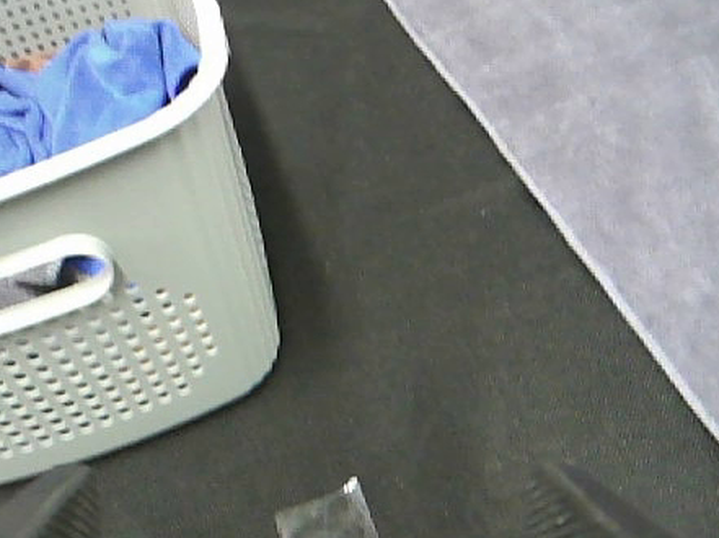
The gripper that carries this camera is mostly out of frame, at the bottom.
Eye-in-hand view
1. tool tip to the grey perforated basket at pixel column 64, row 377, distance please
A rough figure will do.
269 millimetres
